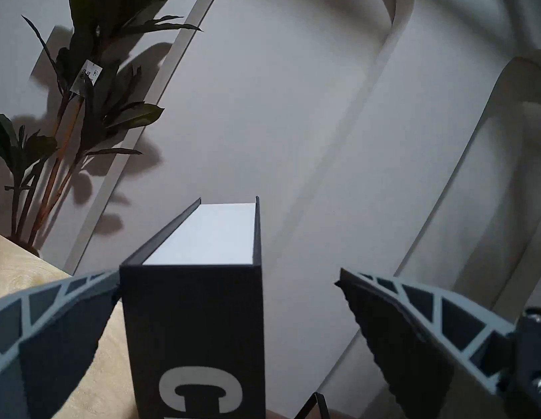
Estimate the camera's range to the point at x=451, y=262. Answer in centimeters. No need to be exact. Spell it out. one hundred seventy centimetres
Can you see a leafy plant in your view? Yes, a leafy plant is visible.
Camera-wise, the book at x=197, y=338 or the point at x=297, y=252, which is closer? the book at x=197, y=338
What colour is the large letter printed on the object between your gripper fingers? Light grey
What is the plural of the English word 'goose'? Geese
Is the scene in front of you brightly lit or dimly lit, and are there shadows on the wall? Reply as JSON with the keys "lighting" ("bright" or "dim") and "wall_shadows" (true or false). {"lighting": "dim", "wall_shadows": true}
